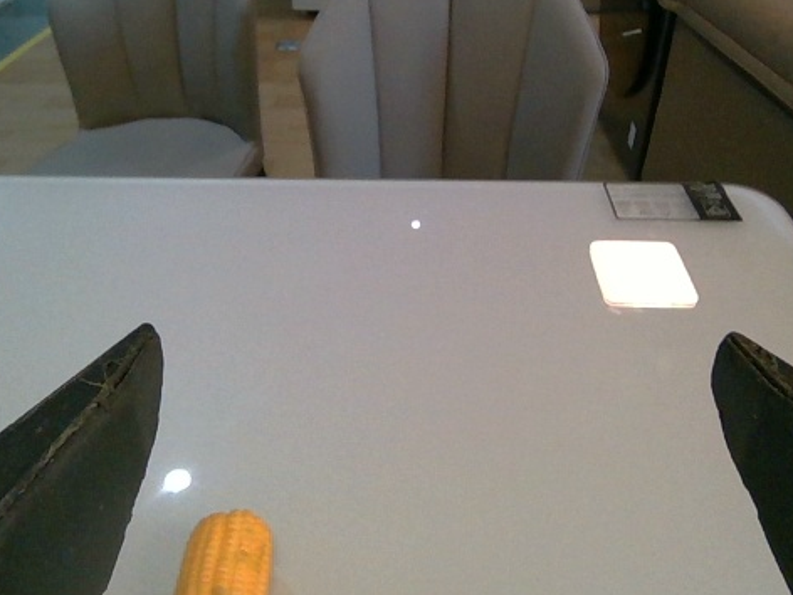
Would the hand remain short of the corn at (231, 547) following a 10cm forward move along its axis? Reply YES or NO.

YES

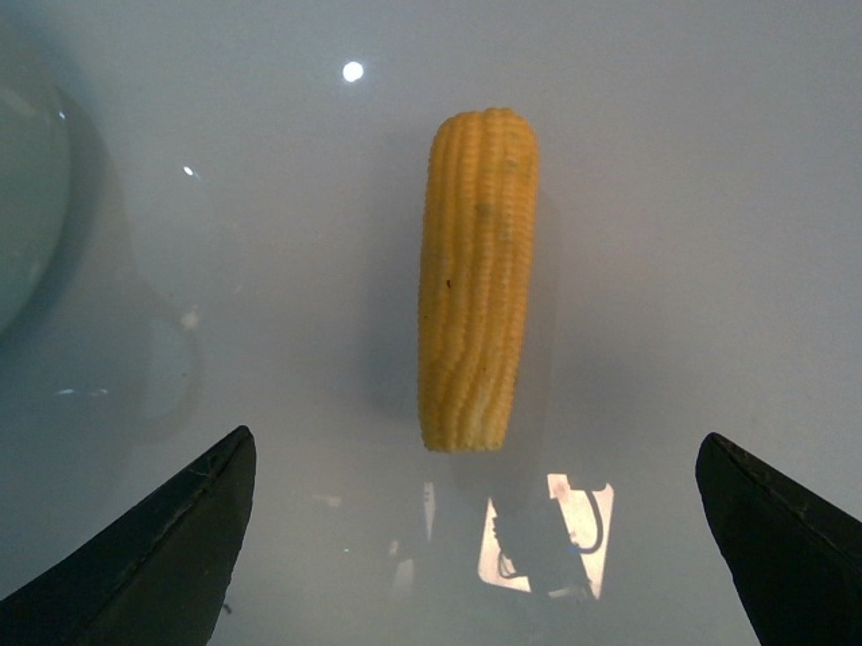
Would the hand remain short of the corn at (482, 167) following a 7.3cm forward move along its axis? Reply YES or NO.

YES

